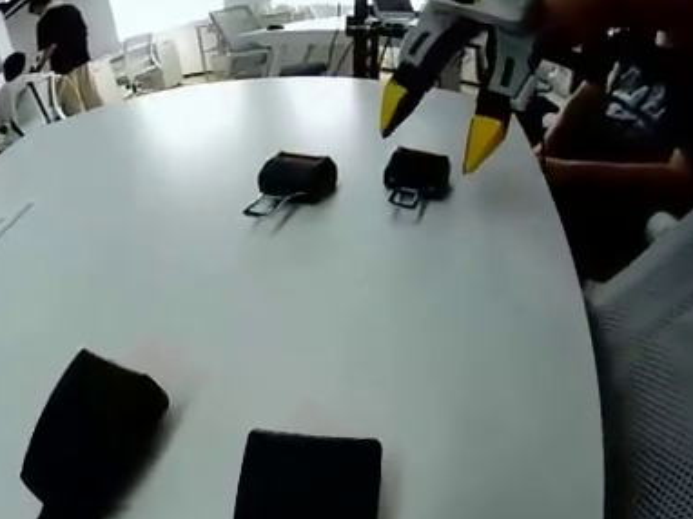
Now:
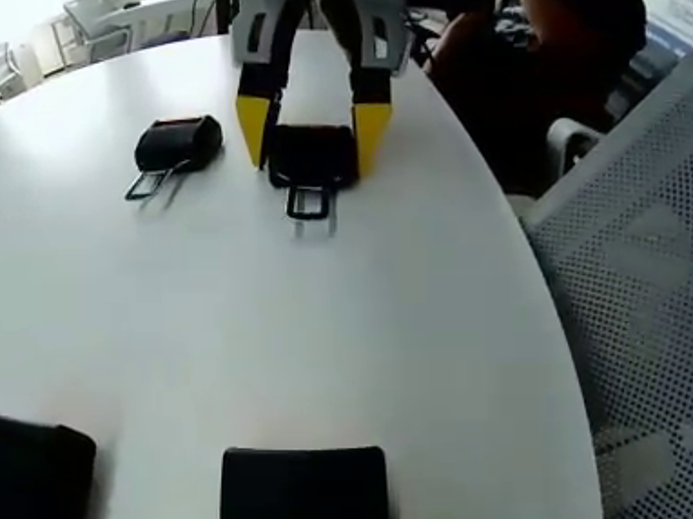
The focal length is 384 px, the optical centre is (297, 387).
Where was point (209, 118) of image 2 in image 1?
[328, 159]
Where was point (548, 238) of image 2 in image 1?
[609, 315]
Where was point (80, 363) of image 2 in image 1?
[175, 335]
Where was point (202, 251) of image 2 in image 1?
[300, 268]
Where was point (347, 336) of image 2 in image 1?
[406, 364]
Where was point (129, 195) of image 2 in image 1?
[247, 211]
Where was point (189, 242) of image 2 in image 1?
[291, 258]
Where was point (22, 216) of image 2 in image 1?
[148, 203]
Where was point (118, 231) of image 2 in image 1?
[232, 237]
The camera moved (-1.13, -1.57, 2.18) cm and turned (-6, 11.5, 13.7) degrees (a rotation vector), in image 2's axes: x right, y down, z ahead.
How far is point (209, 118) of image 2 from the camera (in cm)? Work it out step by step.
Match in image 1: (328, 159)
Lens distortion: too large to triangulate
Estimated depth ≈ 20.4 cm
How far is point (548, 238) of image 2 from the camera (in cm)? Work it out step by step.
Match in image 1: (609, 315)
Lens distortion: too large to triangulate
Estimated depth ≈ 18.3 cm
